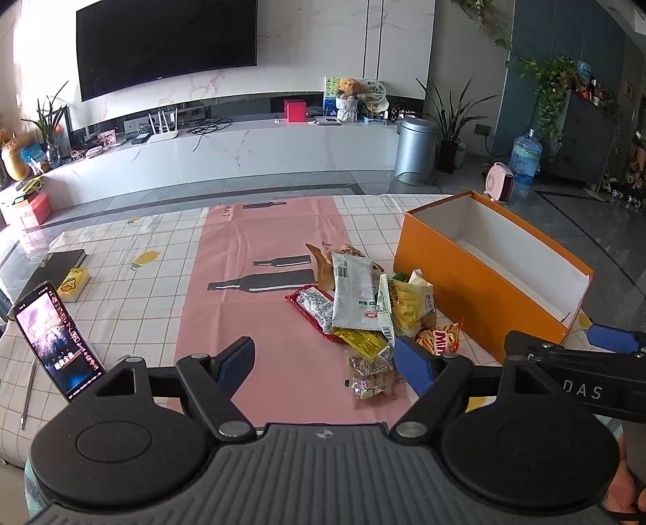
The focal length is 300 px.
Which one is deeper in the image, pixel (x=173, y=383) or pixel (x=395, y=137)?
pixel (x=395, y=137)
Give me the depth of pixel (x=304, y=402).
32cm
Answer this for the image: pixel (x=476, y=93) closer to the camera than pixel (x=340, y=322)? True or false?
false
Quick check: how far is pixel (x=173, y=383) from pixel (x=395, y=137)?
199cm
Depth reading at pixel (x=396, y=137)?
178cm
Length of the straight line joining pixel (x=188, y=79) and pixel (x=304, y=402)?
197cm
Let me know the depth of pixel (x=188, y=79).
148cm
